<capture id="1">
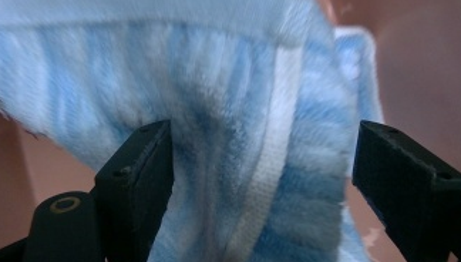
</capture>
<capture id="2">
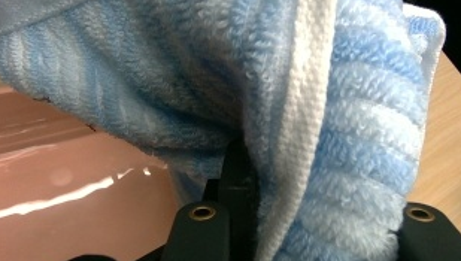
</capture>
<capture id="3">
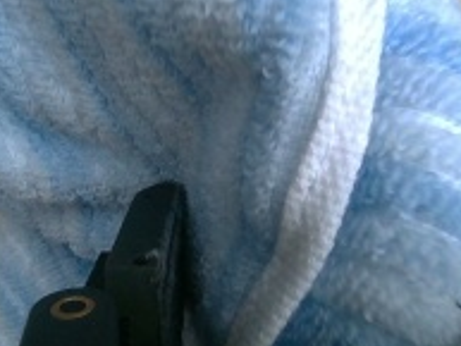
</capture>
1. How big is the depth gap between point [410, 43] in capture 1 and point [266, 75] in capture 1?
8.6 centimetres
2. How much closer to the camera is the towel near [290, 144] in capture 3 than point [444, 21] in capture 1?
11.4 centimetres
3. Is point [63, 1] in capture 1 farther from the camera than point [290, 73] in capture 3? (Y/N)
Y
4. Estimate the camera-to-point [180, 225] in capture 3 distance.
8.6 centimetres
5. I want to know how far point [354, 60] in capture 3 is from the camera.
6.6 centimetres
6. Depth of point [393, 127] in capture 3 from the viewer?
7.0 centimetres
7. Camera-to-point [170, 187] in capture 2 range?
30.2 centimetres
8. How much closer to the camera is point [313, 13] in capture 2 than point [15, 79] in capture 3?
2.7 centimetres
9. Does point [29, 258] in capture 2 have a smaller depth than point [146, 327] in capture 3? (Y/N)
N
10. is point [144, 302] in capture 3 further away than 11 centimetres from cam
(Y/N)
N
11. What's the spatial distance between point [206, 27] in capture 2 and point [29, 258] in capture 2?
25.3 centimetres
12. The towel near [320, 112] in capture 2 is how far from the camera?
6.7 centimetres
